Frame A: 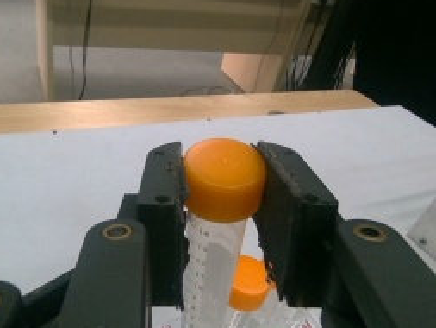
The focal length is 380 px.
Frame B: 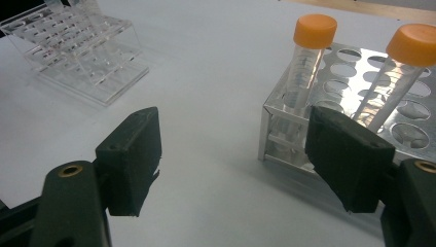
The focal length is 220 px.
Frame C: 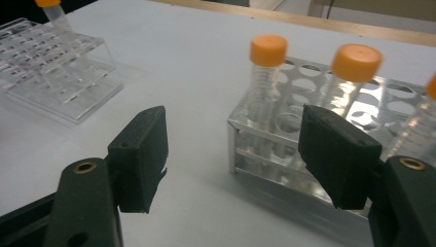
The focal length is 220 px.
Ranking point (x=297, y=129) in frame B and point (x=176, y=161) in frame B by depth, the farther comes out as point (x=176, y=161) in frame B.
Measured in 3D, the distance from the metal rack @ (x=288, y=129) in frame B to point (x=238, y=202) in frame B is 8 centimetres.
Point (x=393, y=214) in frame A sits 43 centimetres from the camera.
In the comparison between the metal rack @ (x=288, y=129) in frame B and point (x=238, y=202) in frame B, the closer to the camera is the metal rack @ (x=288, y=129) in frame B.
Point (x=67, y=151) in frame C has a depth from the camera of 24 centimetres.
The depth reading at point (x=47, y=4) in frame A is 136 centimetres.
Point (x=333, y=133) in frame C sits 8 centimetres from the camera.
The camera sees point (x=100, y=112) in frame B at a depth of 27 centimetres.
